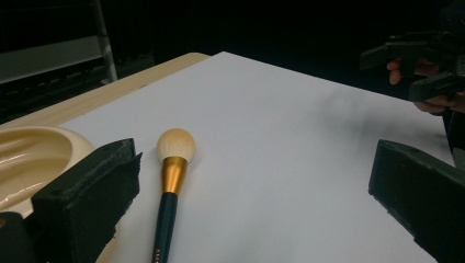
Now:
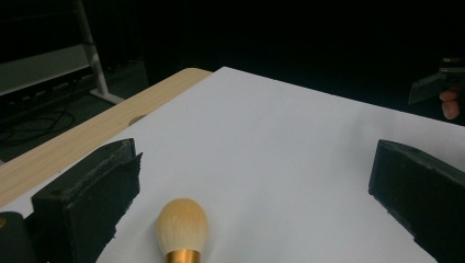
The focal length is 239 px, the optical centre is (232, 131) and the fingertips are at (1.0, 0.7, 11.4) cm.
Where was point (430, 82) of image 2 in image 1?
[374, 52]
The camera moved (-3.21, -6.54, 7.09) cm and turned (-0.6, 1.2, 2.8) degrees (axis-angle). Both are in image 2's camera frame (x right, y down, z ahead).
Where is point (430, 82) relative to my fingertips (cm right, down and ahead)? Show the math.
In image 1: (374, 52)
Lens distortion: small
With the camera's turn undone = (374, 52) rotated by (0.6, -1.2, -2.8) degrees = (364, 44)
Shift in x = 364 − 430 = -66 px
Pixels from centre = 364 − 232 = 132 px
Depth = (focal length × move right − pixels from centre × move ahead) / shift = (239 × (-3.21) − 132 × 7.09) / (-66) = (-767.19 − 935.88) / (-66) = -1703.07 / (-66) = 25.8 cm
Right of the camera ≈ 21.6 cm
Down from the camera ≈ -5.4 cm
Offset = (right, down, depth) − fingertips = (21.6, -5.4, 25.8) − (1.0, 0.7, 11.4) = (20.6, -6.1, 14.4) cm
If I closed now, would that point be between the fingertips? no
